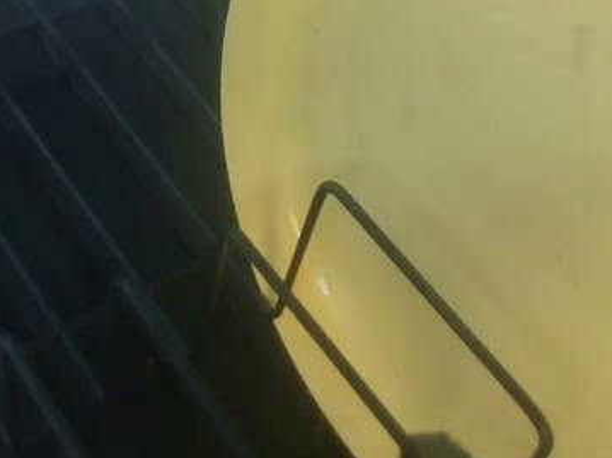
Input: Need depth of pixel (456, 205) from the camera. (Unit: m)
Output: 0.252m.
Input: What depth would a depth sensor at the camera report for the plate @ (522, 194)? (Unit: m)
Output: 0.234m.
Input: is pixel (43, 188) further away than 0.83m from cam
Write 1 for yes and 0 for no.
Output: 0
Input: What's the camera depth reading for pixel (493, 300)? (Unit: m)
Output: 0.252m.
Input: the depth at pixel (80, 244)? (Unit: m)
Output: 0.328m.
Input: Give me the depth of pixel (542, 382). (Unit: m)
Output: 0.247m.
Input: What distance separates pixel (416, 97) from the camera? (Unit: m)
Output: 0.252m.
